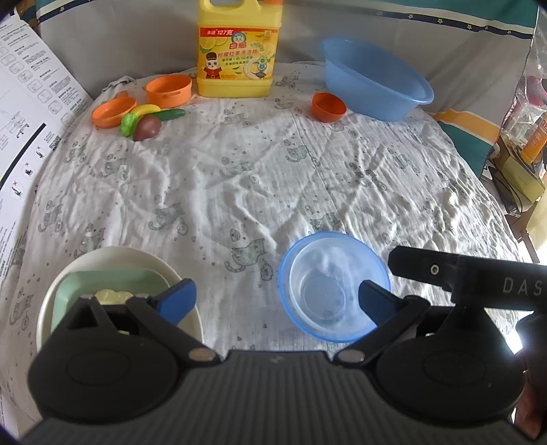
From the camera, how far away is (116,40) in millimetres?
408

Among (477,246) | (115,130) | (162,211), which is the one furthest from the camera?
(115,130)

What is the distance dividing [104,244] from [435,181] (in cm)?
51.2

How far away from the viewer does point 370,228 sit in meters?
0.305

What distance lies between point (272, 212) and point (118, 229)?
18.7cm

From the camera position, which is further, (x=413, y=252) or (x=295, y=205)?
(x=295, y=205)

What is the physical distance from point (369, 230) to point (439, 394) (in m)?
0.279

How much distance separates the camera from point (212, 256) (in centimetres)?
25.4

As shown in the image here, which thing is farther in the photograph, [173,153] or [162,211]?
[173,153]

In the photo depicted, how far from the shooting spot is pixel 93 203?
27.6 centimetres

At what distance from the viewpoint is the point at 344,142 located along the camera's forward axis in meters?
0.411

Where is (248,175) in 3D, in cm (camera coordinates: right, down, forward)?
(-3.6, -5.8, 33.0)

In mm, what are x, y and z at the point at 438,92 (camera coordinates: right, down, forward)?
(485, -376, 572)

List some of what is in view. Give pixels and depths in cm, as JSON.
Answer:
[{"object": "small orange bowl", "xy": [328, 106], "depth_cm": 44.6}, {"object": "white round plate", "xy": [103, 255], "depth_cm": 22.0}, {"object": "green square dish", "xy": [113, 279], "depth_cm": 21.3}, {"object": "blue basin", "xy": [374, 83], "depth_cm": 38.4}, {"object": "yellow detergent jug", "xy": [239, 51], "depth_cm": 38.1}]

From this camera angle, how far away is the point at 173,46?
1.520 ft

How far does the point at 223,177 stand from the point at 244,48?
0.258 m

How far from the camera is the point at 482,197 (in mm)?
391

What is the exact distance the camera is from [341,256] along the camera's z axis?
26.9 cm
